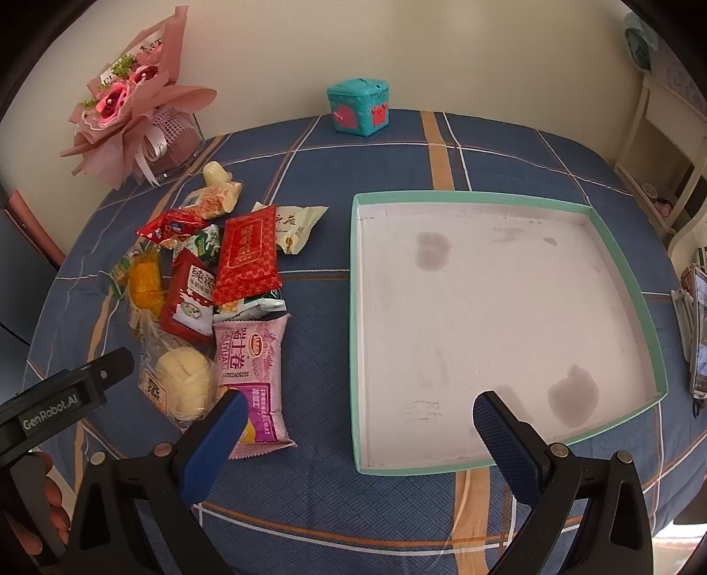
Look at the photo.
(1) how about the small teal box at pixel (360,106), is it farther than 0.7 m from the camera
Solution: no
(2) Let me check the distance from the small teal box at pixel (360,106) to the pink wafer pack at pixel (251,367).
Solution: 0.373 m
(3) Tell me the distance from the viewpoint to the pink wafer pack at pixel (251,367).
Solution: 0.168 m
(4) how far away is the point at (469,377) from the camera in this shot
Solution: 0.182 m
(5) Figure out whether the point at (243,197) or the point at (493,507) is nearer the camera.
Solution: the point at (493,507)
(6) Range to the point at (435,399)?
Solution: 0.178 m
